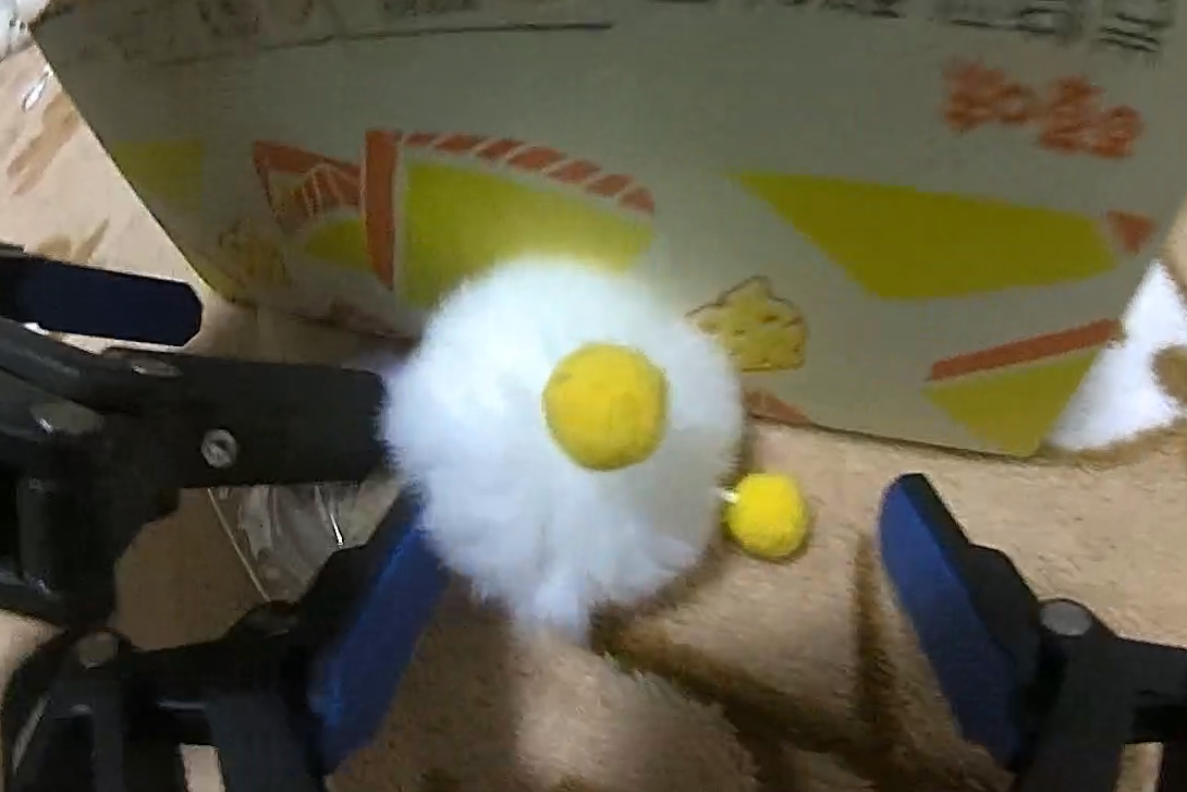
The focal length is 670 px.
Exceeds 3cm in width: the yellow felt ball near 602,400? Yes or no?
No
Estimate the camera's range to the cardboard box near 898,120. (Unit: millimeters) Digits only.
67
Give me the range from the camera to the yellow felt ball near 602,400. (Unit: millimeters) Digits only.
77
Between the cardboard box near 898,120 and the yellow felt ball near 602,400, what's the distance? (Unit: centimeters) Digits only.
4.6
